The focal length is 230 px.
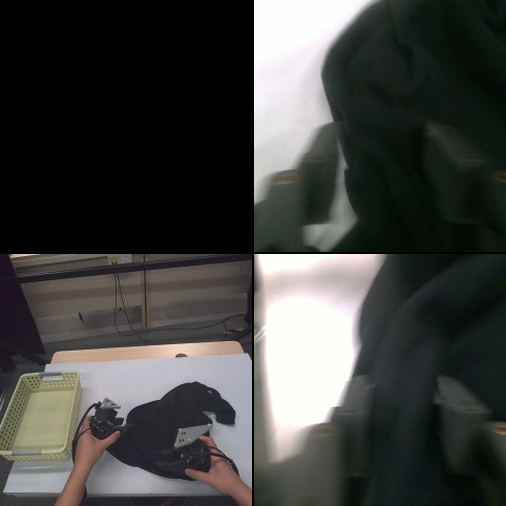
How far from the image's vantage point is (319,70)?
16.6 cm

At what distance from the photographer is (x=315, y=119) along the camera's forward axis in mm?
150

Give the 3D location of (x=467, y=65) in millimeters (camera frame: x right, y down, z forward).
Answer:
(67, -47, 182)

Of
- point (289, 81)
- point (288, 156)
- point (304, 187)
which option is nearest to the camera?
point (304, 187)

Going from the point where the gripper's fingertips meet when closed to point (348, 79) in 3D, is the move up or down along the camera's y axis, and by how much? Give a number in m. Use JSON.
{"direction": "up", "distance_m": 0.037}

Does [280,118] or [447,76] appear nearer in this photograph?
[280,118]

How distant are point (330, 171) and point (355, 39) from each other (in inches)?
4.65

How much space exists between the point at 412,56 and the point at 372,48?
31mm

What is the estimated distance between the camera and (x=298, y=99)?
15.3 cm

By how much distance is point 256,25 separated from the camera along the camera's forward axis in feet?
0.560

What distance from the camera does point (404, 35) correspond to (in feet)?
0.571

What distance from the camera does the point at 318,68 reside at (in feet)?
0.546

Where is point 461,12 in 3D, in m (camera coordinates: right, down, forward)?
(0.064, -0.091, 0.186)

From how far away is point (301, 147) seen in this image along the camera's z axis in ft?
0.460

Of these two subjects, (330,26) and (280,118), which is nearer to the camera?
(280,118)

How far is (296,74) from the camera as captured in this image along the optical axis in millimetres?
161

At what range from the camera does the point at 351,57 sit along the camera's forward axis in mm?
159

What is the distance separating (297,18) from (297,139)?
10.6 cm

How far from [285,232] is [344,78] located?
0.352 feet

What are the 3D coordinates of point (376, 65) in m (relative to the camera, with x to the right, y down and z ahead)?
(-0.003, -0.041, 0.155)

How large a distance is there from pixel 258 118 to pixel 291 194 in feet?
0.325

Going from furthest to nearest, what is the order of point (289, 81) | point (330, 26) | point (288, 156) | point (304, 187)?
point (330, 26) > point (289, 81) > point (288, 156) > point (304, 187)

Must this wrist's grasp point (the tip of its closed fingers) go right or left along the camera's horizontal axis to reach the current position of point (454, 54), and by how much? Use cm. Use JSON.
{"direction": "right", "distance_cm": 5.7}

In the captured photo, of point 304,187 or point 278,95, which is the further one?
point 278,95

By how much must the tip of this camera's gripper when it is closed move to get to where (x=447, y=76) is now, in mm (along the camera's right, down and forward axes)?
(51, -45, 63)

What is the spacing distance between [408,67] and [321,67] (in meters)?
0.064

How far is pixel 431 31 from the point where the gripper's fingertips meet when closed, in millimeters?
112
